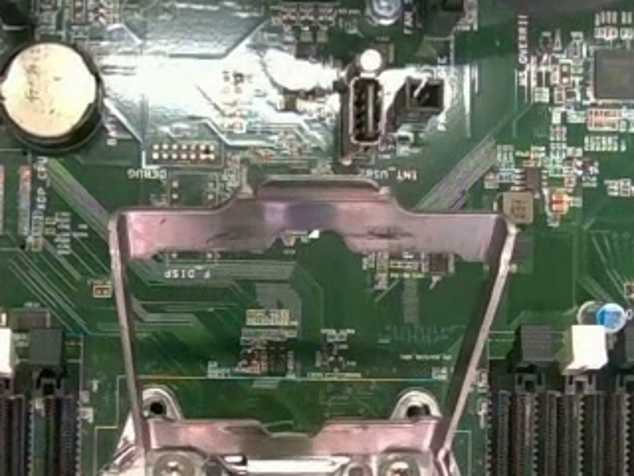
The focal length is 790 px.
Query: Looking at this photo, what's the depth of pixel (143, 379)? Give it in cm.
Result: Looks like 16.1 centimetres.
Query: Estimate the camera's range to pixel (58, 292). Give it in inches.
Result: Its depth is about 6.4 inches.
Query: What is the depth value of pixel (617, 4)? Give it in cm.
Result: Maybe 18.6 centimetres.
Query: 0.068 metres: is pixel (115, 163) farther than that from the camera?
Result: yes
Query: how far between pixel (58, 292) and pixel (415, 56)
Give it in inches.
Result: About 3.7 inches, straight-line.
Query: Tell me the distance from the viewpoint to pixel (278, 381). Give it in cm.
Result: Somewhere near 16.6 centimetres.
